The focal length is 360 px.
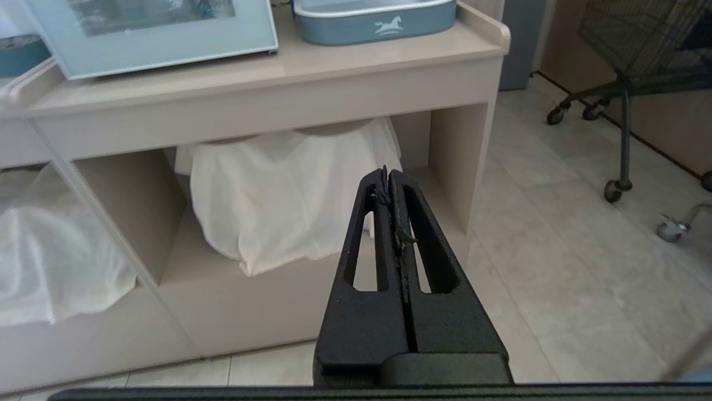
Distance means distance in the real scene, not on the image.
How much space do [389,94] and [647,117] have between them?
1855mm

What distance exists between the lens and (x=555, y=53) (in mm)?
2344

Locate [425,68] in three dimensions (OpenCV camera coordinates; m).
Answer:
(0.121, -0.237, 0.645)

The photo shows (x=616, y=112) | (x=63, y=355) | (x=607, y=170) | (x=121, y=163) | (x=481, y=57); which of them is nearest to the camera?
(x=481, y=57)

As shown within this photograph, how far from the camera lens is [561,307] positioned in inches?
47.96

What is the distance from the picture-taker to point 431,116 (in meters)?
1.078

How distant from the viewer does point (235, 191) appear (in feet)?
2.825

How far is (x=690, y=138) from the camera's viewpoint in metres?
1.654

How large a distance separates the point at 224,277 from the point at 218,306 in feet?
0.393

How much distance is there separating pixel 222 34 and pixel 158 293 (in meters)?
0.658

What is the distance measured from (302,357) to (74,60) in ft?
3.162

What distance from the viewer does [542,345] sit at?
3.711ft

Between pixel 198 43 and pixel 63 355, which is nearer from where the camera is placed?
pixel 198 43

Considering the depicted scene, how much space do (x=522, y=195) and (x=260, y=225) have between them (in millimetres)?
1209

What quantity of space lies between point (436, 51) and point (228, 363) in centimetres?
108.9

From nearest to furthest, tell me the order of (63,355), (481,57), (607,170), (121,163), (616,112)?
(481,57) → (121,163) → (63,355) → (607,170) → (616,112)

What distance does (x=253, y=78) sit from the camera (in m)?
0.618

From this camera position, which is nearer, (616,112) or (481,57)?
(481,57)

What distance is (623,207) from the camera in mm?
1527

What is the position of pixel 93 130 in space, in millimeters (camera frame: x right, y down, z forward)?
(-465, -122, 627)

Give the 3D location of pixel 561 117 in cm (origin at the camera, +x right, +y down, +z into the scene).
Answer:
(114.1, -46.4, 201.4)

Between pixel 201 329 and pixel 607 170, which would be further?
pixel 607 170

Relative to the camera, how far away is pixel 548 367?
108.3 centimetres
